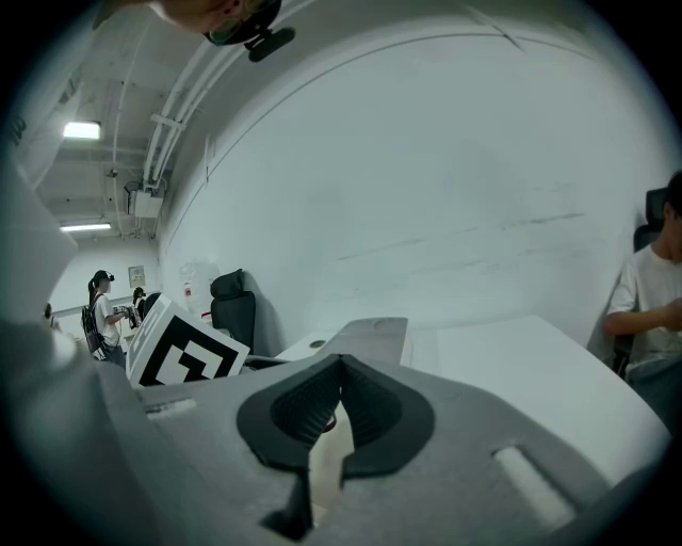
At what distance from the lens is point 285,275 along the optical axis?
0.791 m

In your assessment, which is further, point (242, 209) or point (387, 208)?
point (242, 209)

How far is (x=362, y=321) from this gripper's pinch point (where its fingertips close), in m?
0.428

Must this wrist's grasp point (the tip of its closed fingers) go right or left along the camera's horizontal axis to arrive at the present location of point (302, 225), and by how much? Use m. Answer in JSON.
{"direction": "left", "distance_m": 0.176}

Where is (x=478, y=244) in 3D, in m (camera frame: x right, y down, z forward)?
(0.449, -0.096, 0.430)

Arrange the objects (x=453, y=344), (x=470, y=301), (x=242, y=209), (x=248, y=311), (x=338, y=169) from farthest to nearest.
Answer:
(x=242, y=209) > (x=248, y=311) > (x=338, y=169) > (x=470, y=301) > (x=453, y=344)

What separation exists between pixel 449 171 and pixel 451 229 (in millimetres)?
207

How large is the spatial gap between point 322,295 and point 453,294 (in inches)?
20.51

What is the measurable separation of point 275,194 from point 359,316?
734 mm

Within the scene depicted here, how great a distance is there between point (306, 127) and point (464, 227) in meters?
0.850

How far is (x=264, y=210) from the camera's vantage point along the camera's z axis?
807 mm

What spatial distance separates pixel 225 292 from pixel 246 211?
536mm

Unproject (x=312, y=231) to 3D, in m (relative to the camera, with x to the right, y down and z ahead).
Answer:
(-0.128, -0.185, 0.690)

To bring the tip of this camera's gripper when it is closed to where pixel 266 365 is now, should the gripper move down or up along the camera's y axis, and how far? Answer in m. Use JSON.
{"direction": "down", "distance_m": 0.068}

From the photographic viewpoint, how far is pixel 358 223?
23.59 inches

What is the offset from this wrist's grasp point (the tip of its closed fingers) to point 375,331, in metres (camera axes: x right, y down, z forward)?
(0.100, 0.105, 0.317)

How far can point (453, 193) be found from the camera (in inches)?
17.46

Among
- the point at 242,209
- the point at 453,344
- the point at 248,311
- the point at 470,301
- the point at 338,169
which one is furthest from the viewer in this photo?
the point at 242,209

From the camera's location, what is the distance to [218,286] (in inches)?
36.51

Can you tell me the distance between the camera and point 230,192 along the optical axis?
948mm

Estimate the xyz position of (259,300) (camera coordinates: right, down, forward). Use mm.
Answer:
(-503, 161, 914)

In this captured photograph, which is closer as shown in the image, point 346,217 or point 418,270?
point 418,270

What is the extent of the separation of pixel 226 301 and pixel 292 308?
516mm

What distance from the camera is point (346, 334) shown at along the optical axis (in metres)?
0.444

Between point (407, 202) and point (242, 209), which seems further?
point (242, 209)

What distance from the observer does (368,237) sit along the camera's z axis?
23.25 inches

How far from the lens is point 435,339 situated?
0.452 metres
